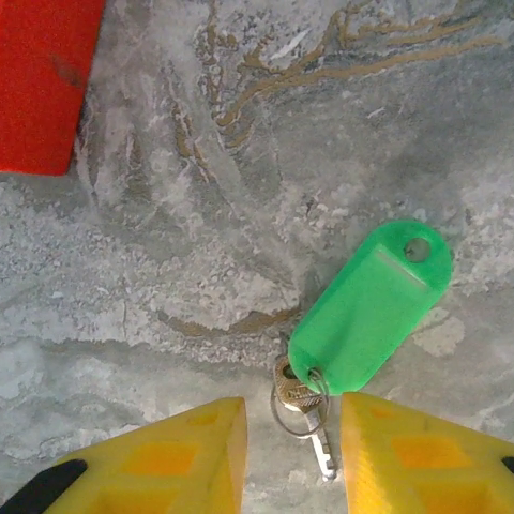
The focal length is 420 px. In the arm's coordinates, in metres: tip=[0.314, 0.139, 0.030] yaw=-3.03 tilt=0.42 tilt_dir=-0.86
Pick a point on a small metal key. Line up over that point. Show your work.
Small metal key: at (302, 394)
Going straight down, the gripper lands at: (306, 392)
Gap right in the image ≈ -0.001 m
Gap up in the image ≈ -0.002 m
Image right, in the arm's axes = (cos(yaw), sin(yaw)) = (cos(-3.03), sin(-3.03)) = (-0.994, -0.111)
Image up, in the arm's axes = (-sin(yaw), cos(yaw)) = (0.111, -0.994)
Move = gap right * image right + gap up * image up = -0.001 * (-0.994, -0.111) + (-0.002) * (0.111, -0.994) = (0.001, 0.002) m
Target = tip + move = (0.314, 0.139) + (0.001, 0.002) = (0.315, 0.141) m
Distance to move = sqrt(0.001^2 + 0.002^2) = 0.002 m
Already lined up (within 0.02 m)? 0.002 < 0.02, so yes
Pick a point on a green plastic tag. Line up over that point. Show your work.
Green plastic tag: at (374, 305)
Going straight down, the gripper lands at: (306, 392)
Gap right in the image ≈ 0.017 m
Gap up in the image ≈ 0.023 m
Image right, in the arm's axes = (cos(yaw), sin(yaw)) = (cos(-3.03), sin(-3.03)) = (-0.994, -0.111)
Image up, in the arm's axes = (-sin(yaw), cos(yaw)) = (0.111, -0.994)
Move = gap right * image right + gap up * image up = 0.017 * (-0.994, -0.111) + 0.023 * (0.111, -0.994) = (-0.014, -0.025) m
Target = tip + move = (0.314, 0.139) + (-0.014, -0.025) = (0.300, 0.114) m
Distance to move = sqrt((-0.014)^2 + (-0.025)^2) = 0.029 m
Already lined up (within 0.02 m)? 0.029 >= 0.02, so no
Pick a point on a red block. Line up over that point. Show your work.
Red block: at (15, 80)
Going straight down, the gripper lands at: (306, 392)
Gap right in the image ≈ -0.059 m
Gap up in the image ≈ 0.075 m
Image right, in the arm's axes = (cos(yaw), sin(yaw)) = (cos(-3.03), sin(-3.03)) = (-0.994, -0.111)
Image up, in the arm's axes = (-sin(yaw), cos(yaw)) = (0.111, -0.994)
Move = gap right * image right + gap up * image up = -0.059 * (-0.994, -0.111) + 0.075 * (0.111, -0.994) = (0.067, -0.068) m
Target = tip + move = (0.314, 0.139) + (0.067, -0.068) = (0.381, 0.071) m
Distance to move = sqrt(0.067^2 + (-0.068)^2) = 0.095 m
Already lined up (within 0.02 m)? 0.095 >= 0.02, so no
